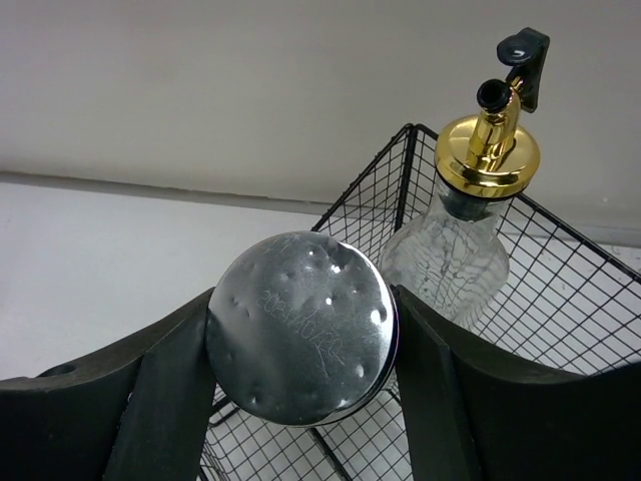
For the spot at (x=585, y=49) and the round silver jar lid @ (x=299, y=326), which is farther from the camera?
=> spot at (x=585, y=49)
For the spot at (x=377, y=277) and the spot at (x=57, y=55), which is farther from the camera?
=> spot at (x=57, y=55)
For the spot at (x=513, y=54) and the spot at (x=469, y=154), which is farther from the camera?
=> spot at (x=469, y=154)
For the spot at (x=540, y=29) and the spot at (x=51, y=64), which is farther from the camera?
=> spot at (x=51, y=64)
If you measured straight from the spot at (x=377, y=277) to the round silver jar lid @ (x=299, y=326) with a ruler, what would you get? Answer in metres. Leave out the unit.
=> 0.027
